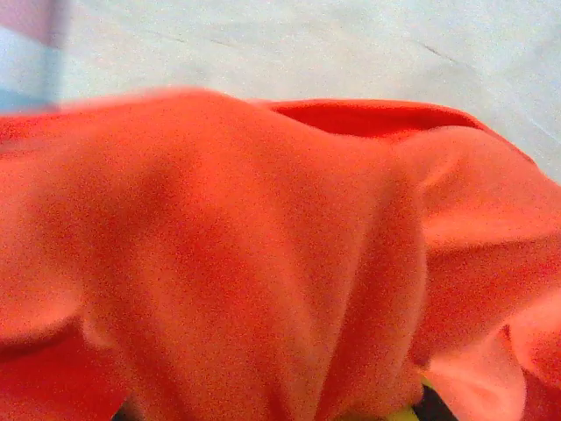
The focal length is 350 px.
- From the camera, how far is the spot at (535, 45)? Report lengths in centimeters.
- Close to 17.4 centimeters.
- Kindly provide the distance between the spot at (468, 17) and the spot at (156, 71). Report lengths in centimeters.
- About 28.8 centimeters, straight-line.
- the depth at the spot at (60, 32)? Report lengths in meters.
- About 0.510 meters.
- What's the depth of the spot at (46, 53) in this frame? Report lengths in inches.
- Close to 21.4 inches.
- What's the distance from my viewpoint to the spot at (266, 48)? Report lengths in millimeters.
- I'd say 275 millimeters.
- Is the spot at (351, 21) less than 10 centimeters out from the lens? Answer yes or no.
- No
